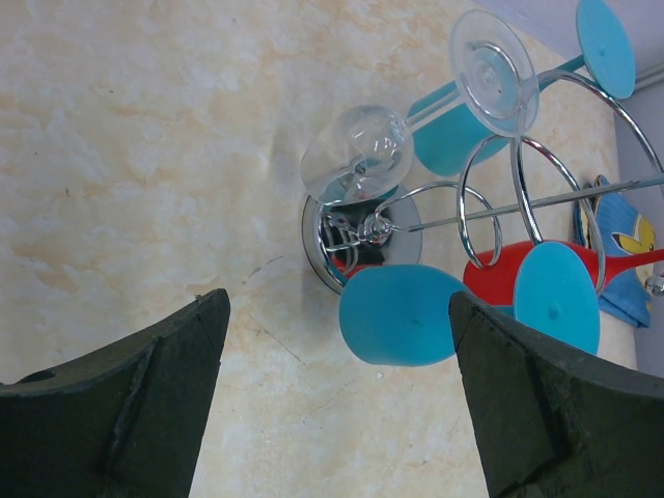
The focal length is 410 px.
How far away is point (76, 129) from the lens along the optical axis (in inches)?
12.34

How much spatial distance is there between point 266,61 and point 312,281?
0.747 feet

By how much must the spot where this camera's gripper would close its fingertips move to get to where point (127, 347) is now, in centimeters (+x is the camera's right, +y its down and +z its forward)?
(-5.0, 0.4, -5.5)

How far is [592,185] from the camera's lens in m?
0.73

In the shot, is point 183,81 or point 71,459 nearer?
point 71,459

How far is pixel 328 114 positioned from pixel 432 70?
192mm

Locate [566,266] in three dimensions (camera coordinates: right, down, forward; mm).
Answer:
(124, 9, 217)

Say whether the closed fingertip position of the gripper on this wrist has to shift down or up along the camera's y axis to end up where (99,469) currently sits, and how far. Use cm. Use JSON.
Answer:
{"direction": "down", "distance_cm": 2.0}

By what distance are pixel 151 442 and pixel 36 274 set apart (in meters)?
0.27

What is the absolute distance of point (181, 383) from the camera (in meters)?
0.11

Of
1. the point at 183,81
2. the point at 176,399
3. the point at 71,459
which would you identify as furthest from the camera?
the point at 183,81

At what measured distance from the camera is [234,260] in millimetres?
367

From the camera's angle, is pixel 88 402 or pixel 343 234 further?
pixel 343 234

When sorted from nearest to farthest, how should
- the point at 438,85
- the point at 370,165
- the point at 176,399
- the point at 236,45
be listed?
1. the point at 176,399
2. the point at 370,165
3. the point at 236,45
4. the point at 438,85

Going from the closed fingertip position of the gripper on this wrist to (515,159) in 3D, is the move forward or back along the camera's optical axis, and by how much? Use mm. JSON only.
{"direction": "forward", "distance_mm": 65}

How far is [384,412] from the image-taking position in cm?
43.2

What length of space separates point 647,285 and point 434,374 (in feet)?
1.77

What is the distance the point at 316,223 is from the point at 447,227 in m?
0.20

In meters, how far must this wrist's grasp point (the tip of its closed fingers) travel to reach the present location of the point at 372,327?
0.14

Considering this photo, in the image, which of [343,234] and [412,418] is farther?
[412,418]

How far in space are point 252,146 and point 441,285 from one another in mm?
228

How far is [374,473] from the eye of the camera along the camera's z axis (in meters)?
0.42

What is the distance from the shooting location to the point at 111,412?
2.95 inches

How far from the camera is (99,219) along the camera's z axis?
0.31 m

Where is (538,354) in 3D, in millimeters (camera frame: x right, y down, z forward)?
(44, 23, 87)

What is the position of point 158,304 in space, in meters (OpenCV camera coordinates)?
(-0.146, 0.045, 0.329)

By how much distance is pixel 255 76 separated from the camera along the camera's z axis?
0.40 meters
